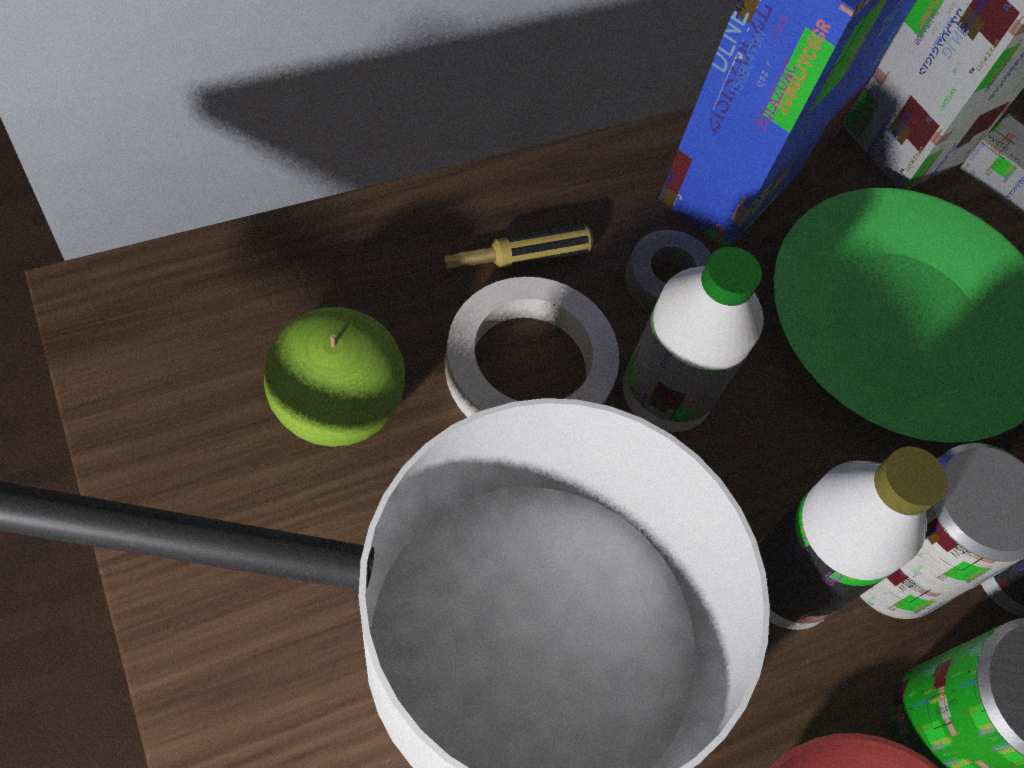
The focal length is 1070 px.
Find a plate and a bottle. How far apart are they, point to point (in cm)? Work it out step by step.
Plate: at (907, 313), depth ≈ 75.1 cm
Bottle: at (695, 341), depth ≈ 59.9 cm
Difference across the image ≈ 17.7 cm
Depth difference = 75.1 - 59.9 = 15.2 cm
Straight-line distance = √(difference across the image² + depth difference²) = √(17.7² + 15.2²) = 23.3 cm
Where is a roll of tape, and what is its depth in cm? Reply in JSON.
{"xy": [534, 305], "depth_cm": 70.2}
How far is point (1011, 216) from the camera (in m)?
0.809
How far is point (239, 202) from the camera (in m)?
1.167
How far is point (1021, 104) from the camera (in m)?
0.864
